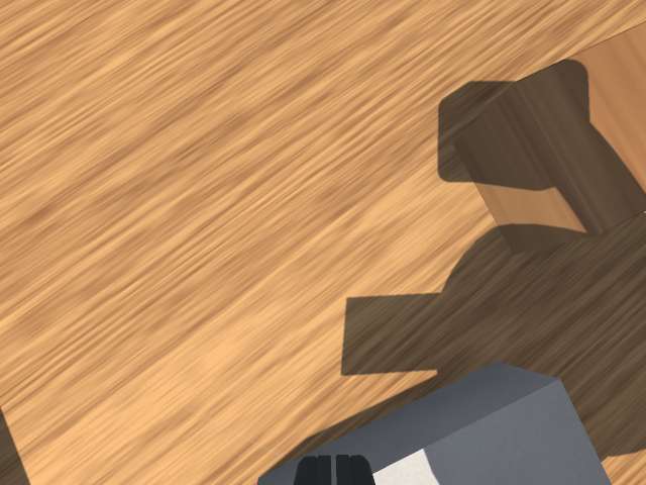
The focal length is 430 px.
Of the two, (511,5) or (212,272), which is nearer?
(212,272)

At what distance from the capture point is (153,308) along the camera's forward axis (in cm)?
14.2

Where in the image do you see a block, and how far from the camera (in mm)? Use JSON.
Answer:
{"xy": [565, 147], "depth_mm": 112}

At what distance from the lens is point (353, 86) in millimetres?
158

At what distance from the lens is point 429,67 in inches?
6.35

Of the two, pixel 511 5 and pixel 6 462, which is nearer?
pixel 6 462

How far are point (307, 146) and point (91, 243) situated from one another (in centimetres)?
8.0

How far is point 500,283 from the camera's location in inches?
5.96

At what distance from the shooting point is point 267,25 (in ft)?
0.522

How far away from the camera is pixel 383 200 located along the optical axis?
0.501 feet

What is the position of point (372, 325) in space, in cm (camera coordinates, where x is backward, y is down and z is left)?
(-14.6, 2.8, -1.7)

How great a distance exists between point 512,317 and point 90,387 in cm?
14.1

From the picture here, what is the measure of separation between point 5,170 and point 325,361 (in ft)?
0.409

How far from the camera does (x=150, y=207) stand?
147mm

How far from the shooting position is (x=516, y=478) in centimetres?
10.8

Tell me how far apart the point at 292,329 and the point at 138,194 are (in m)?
0.069

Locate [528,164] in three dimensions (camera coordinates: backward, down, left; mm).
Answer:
(-123, -22, -58)
